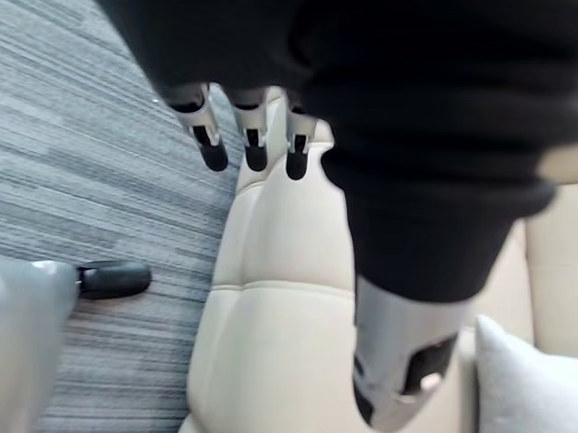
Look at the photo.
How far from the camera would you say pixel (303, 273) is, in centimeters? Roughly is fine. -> 32 cm
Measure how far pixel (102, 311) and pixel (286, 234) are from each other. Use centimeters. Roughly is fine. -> 43 cm
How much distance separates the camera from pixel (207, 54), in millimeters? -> 60 mm
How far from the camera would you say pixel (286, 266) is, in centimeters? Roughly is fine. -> 33 cm
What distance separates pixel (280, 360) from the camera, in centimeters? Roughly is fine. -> 29 cm
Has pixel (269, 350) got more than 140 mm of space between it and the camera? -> yep
